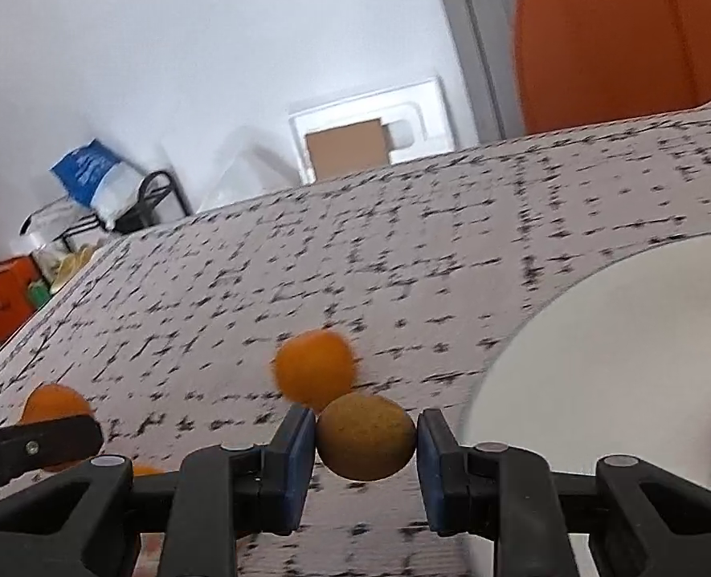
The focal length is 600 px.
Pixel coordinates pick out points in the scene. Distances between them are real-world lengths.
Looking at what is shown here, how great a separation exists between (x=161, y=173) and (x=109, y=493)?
194.1 cm

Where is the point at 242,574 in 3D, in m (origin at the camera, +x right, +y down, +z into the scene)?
(-0.043, 0.107, 0.204)

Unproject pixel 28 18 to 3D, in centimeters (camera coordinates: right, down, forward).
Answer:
(-113.6, -92.5, 169.5)

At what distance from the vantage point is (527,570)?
0.062 meters

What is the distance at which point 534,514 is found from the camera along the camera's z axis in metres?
0.076

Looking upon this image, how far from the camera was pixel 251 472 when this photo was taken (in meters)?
0.100

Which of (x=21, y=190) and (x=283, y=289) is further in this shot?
(x=21, y=190)

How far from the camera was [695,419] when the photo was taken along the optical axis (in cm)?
18.6

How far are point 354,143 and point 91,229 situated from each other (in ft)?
3.210

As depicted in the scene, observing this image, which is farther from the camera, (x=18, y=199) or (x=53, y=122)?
(x=18, y=199)

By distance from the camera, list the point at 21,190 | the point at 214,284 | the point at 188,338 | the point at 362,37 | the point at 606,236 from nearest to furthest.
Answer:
the point at 606,236
the point at 188,338
the point at 214,284
the point at 362,37
the point at 21,190

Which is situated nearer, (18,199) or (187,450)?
(187,450)

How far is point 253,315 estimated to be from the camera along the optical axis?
1.167 ft

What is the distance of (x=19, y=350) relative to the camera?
1.452 ft

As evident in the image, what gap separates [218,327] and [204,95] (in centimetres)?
159.3

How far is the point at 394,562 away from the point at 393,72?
160.6 centimetres

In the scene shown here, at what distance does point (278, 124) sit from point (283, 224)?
4.577 feet

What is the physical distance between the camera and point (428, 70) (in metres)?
1.606

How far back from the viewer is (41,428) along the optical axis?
0.194 m

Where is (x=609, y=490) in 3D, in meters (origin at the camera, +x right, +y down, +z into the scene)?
(0.038, 0.031, 0.081)

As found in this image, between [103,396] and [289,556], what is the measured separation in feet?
0.591

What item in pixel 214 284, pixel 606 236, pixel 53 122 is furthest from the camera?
pixel 53 122

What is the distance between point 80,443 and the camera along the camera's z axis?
0.207 m
